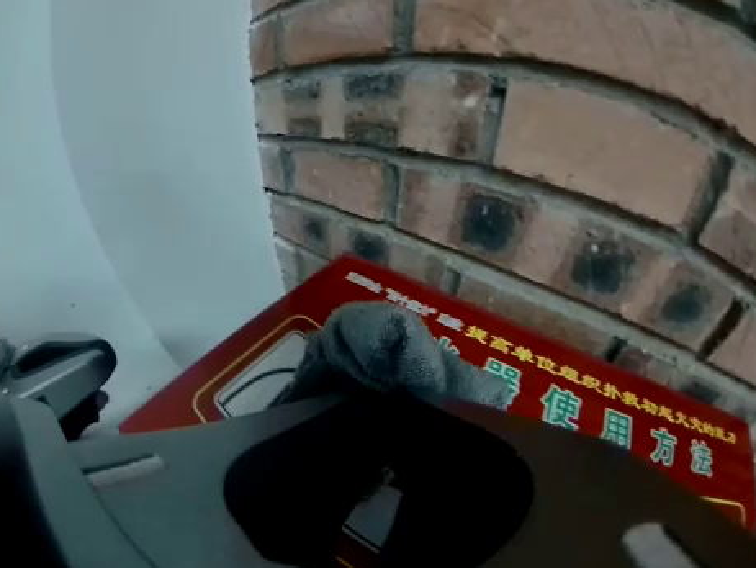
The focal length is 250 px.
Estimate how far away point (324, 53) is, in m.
0.146
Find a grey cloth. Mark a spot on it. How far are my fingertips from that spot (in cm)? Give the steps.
Where the fingertips would meet: pixel (371, 382), depth: about 10.7 cm
Grey cloth: pixel (373, 347), depth: about 10.1 cm
Forward = object depth - fingertip depth = 10.1 - 10.7 = -0.6 cm
Right of the fingertips: about 0.2 cm
Down from the fingertips: about -1.9 cm
Total distance = sqrt(forward^2 + right^2 + down^2) = sqrt((-0.6)^2 + 0.2^2 + (-1.9)^2) = 2.0 cm
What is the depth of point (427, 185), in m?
0.156
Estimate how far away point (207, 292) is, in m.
0.258
